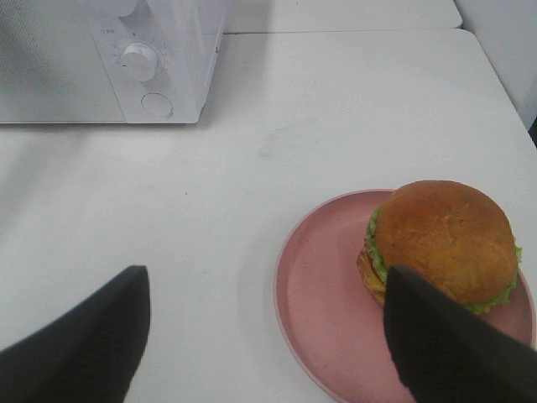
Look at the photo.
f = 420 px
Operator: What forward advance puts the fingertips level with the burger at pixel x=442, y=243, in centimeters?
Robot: Approx. 15.4 centimeters.
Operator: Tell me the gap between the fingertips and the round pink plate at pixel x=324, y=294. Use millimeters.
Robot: It measures 268 millimeters.
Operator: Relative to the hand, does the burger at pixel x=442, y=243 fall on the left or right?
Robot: My answer: right.
